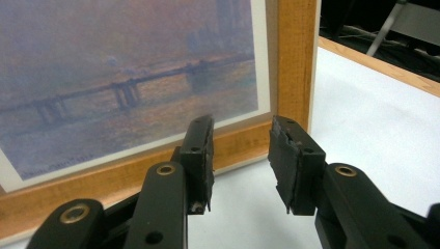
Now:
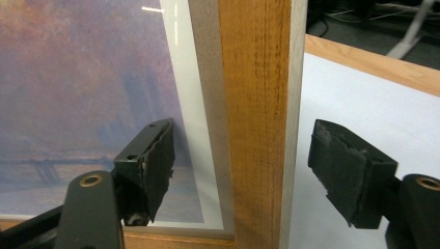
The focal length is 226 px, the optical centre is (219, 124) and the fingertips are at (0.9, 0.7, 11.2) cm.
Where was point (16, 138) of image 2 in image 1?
[100, 60]
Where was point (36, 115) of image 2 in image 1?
[131, 30]
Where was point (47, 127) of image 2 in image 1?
[139, 41]
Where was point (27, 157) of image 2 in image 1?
[108, 81]
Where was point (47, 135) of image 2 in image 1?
[136, 50]
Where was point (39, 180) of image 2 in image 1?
[117, 106]
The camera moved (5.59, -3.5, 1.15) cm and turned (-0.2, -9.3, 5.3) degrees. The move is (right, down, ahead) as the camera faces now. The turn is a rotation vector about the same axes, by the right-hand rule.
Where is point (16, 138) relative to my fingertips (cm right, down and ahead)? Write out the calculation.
Same point in image 1: (100, 60)
Lens distortion: small
Corrected for the turn = (100, 60) rotated by (0.2, 9.3, -5.3) degrees = (138, 72)
Parallax in x = 138 - 16 = 122 px
Pixels from centre = 138 - 219 = -81 px
Depth = (focal length * move right - pixels from centre * move ahead) / parallax = (226 * 5.59 - (-81) * 1.15) / 122 = (1263.34 - (-93.15)) / 122 = 1356.49 / 122 = 11.1 cm
Right of the camera = (x - centre x) * depth / focal length = (16 - 219) * 11.1 / 226 = -10.0 cm
Down from the camera = (y - centre y) * depth / focal length = (138 - 124) * 11.1 / 226 = 0.7 cm
Offset = (right, down, depth) - fingertips = (-10.0, 0.7, 11.1) - (0.9, 0.7, 11.2) = (-10.9, 0.0, -0.1) cm
Between the fingers? no
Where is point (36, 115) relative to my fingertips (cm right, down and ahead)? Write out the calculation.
Same point in image 1: (131, 30)
Lens distortion: small
Corrected for the turn = (131, 30) rotated by (0.2, 9.3, -5.3) degrees = (163, 40)
Parallax in x = 163 - 36 = 127 px
Pixels from centre = 163 - 219 = -56 px
Depth = (focal length * move right - pixels from centre * move ahead) / parallax = (226 * 5.59 - (-56) * 1.15) / 127 = (1263.34 - (-64.4)) / 127 = 1327.74 / 127 = 10.5 cm
Right of the camera = (x - centre x) * depth / focal length = (36 - 219) * 10.5 / 226 = -8.5 cm
Down from the camera = (y - centre y) * depth / focal length = (115 - 124) * 10.5 / 226 = -0.4 cm
Offset = (right, down, depth) - fingertips = (-8.5, -0.4, 10.5) - (0.9, 0.7, 11.2) = (-9.4, -1.1, -0.7) cm
Between the fingers? no
